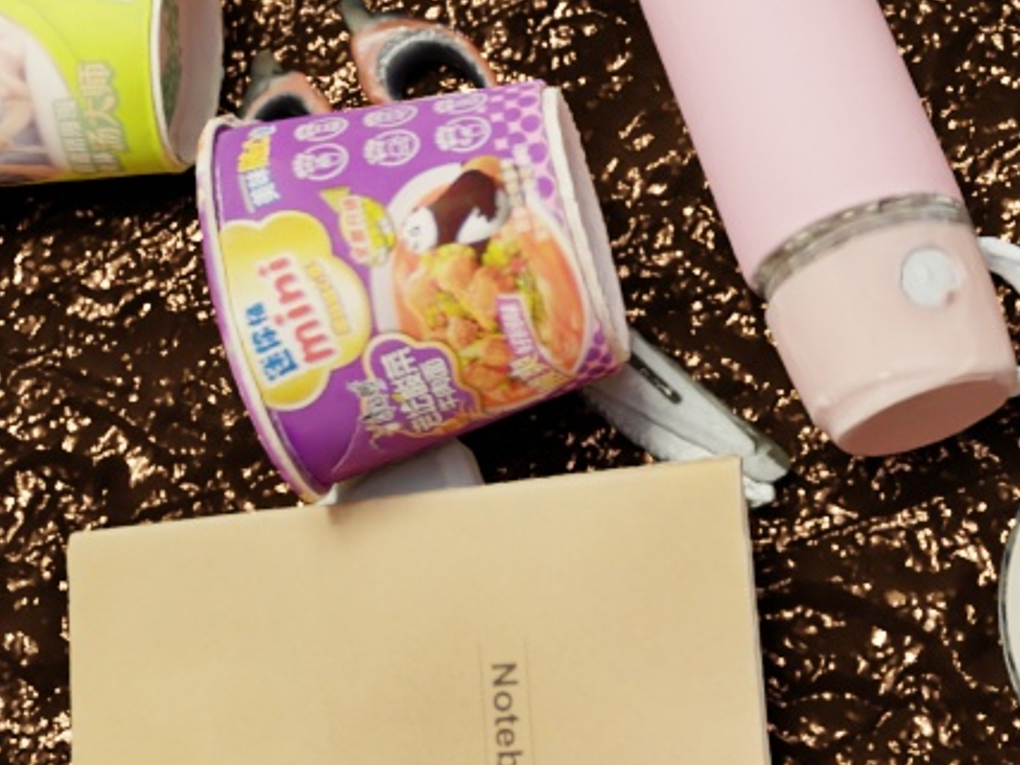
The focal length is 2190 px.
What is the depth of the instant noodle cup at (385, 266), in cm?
61.0
